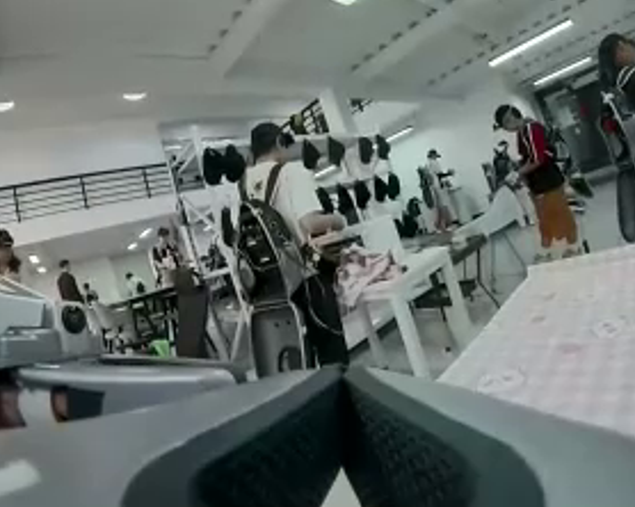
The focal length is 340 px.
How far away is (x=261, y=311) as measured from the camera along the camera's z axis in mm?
1560

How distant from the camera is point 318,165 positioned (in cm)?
276.6

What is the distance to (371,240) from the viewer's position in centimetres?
179.1

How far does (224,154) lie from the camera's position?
2162 millimetres

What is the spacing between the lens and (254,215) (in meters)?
1.43

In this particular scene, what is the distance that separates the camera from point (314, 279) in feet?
4.99

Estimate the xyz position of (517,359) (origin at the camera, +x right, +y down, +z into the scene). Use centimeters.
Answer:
(32.7, 18.6, 51.9)

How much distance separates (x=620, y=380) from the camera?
0.35 m

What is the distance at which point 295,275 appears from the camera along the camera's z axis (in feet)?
4.75

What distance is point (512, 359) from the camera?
52.7cm
